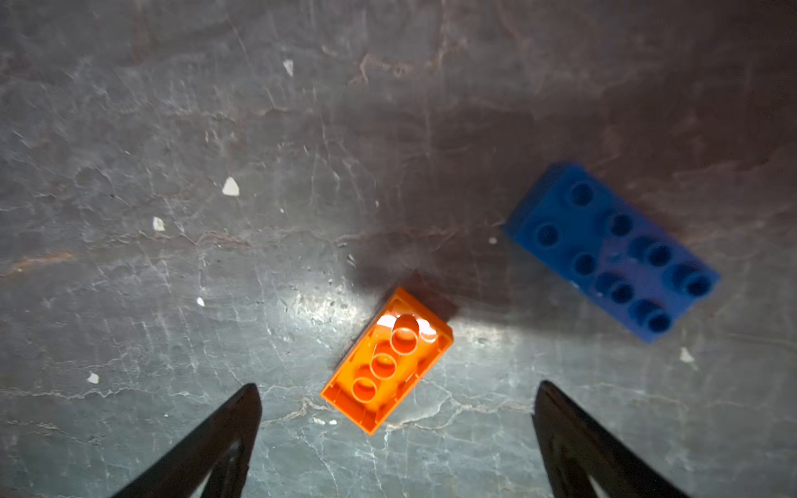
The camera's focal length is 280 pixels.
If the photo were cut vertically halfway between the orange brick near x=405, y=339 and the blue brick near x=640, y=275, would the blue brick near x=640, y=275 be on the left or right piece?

right

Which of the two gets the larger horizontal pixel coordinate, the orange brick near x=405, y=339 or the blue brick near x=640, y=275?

the blue brick

